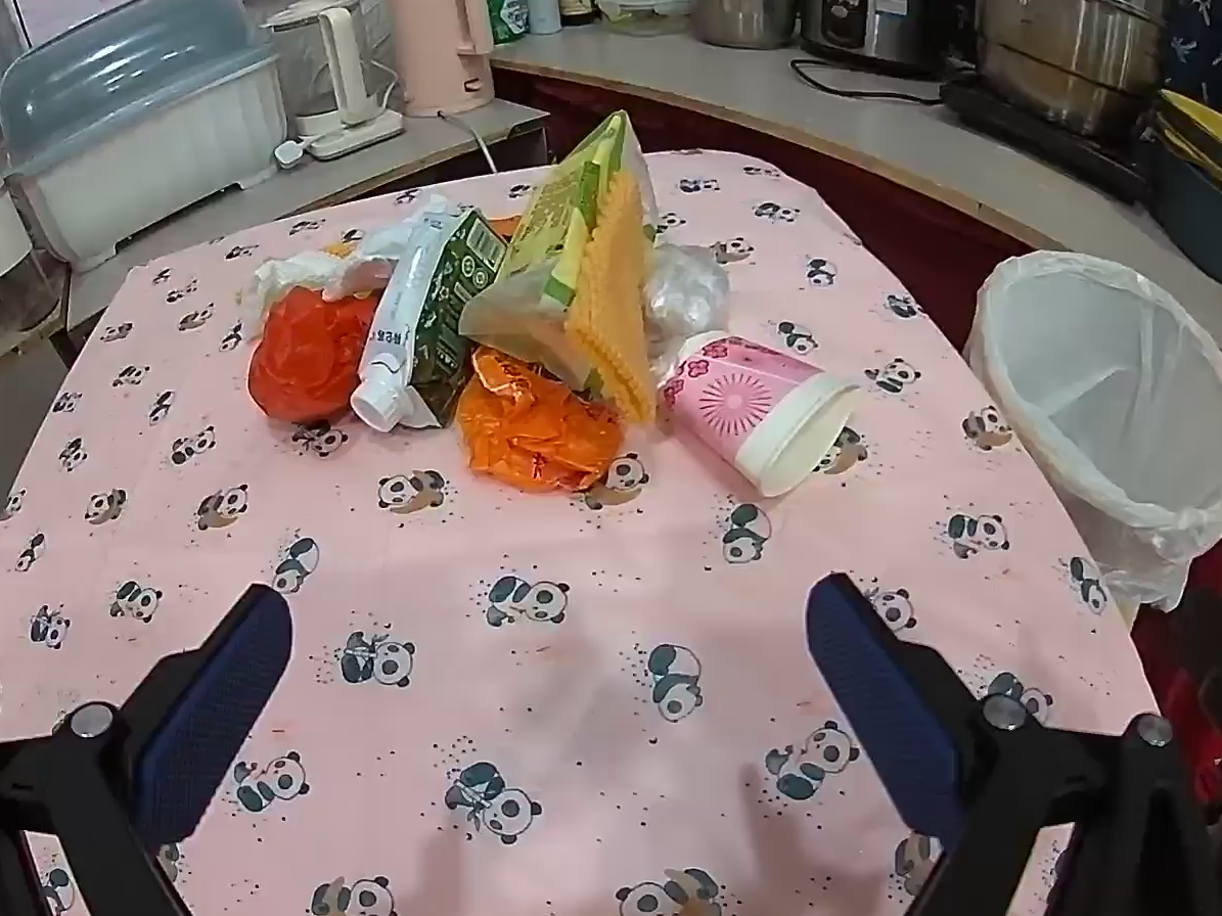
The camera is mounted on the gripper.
Which direction word would guide someone correctly about where the orange wrapper is relative to the tipped pink paper cup, left or right? left
If the tipped pink paper cup and the orange wrapper were accidentally swapped, on which side of the tipped pink paper cup would the orange wrapper then be, right or left? right
To shove the dish box seen at <144, 103> toward the middle of the image, which side of it do you press on, right or left? left
